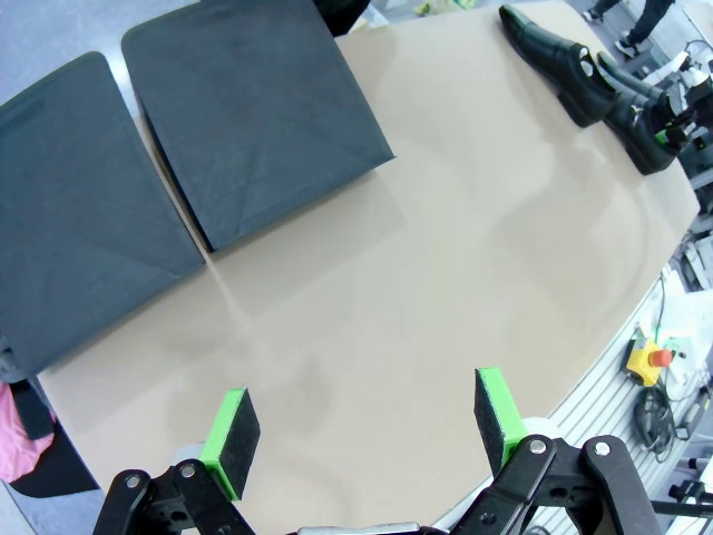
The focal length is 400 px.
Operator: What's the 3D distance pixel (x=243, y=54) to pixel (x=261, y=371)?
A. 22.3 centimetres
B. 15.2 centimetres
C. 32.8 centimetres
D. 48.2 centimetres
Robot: C
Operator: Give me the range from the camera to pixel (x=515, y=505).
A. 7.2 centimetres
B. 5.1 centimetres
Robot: A
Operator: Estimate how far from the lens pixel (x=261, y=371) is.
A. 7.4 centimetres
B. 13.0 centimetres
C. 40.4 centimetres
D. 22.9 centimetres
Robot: C
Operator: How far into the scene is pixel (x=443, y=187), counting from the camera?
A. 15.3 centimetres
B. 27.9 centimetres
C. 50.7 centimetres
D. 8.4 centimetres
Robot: C
